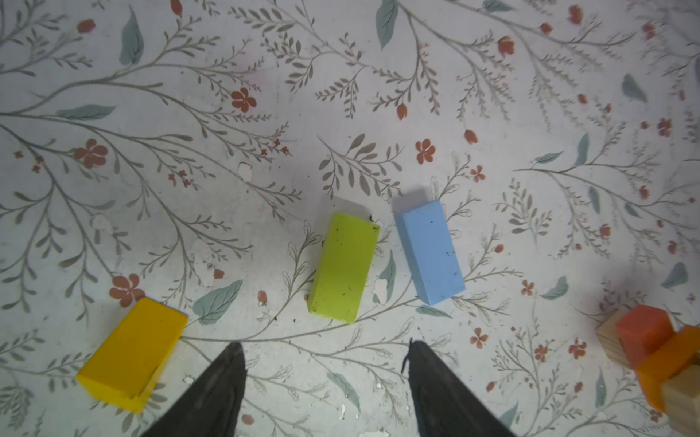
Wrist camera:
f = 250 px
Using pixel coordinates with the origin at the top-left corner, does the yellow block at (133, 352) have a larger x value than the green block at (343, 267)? no
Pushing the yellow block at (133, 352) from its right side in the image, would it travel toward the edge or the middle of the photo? the edge
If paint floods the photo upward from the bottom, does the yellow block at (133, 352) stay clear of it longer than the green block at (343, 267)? no
